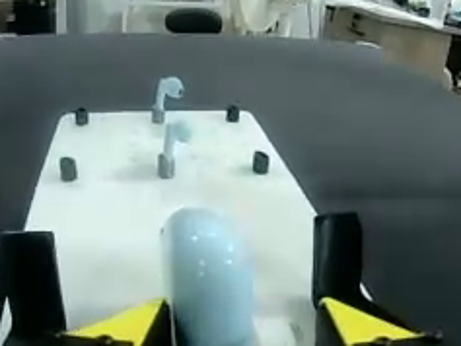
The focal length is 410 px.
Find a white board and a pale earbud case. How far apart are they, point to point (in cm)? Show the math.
White board: at (109, 183), depth ≈ 23.3 cm
Pale earbud case: at (209, 284), depth ≈ 10.0 cm
Gap in the image plane ≈ 7.1 cm
Depth gap = 23.3 − 10.0 = 13.3 cm
Total distance = √(gap in the image plane² + depth gap²) = √(7.1² + 13.3²) = 15.1 cm
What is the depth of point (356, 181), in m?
0.27
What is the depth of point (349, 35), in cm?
175.9
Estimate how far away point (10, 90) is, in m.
0.37
